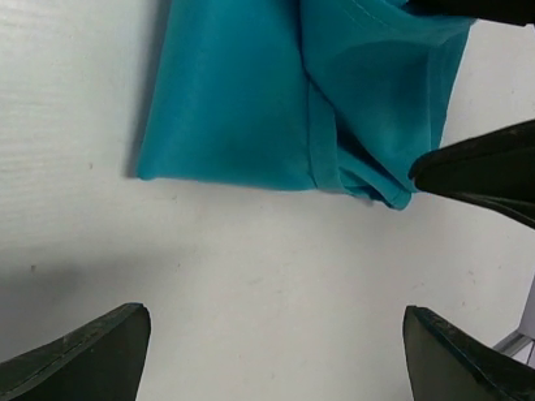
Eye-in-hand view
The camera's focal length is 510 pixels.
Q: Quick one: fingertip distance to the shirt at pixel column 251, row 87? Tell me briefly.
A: The distance from the fingertips to the shirt at pixel column 251, row 87 is 11.3cm.
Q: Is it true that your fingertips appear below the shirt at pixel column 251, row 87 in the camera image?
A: Yes.
